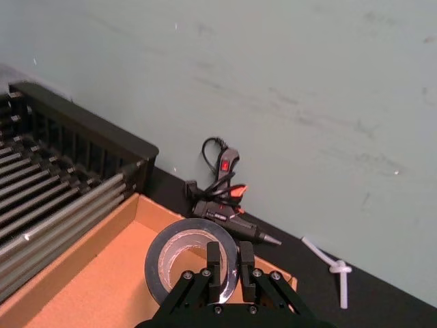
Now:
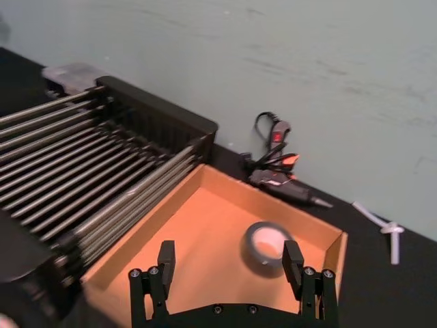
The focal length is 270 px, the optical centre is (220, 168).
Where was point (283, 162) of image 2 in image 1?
[231, 194]
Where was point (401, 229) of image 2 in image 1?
[350, 269]
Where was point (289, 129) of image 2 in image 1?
[237, 157]
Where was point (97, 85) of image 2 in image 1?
[10, 92]
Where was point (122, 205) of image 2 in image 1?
[11, 254]
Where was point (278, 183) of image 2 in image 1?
[225, 217]
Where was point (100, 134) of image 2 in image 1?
[11, 152]
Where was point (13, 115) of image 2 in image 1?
out of view
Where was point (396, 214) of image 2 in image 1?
[344, 252]
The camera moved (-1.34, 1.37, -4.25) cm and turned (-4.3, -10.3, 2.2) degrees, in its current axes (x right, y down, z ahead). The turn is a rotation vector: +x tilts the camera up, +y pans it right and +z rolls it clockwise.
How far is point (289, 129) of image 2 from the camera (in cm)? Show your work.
In image 1: (237, 157)
Lens distortion: small
Corrected for the turn = (237, 157) rotated by (4.3, 10.3, -2.2) degrees = (286, 134)
Parallax in y = 134 - 129 = 5 px, too small to triangulate
Depth ~ 38.9 cm
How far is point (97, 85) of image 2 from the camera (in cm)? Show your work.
In image 1: (10, 92)
Lens distortion: small
Corrected for the turn = (10, 92) rotated by (4.3, 10.3, -2.2) degrees = (73, 86)
Parallax in x = 73 - 97 = -24 px
Pixels from centre = 73 - 220 = -147 px
Depth = (focal length * move right - pixels from centre * move ahead) / parallax = (270 * (-1.34) - (-147) * (-4.25)) / (-24) = (-361.8 - 624.75) / (-24) = -986.55 / (-24) = 41.1 cm
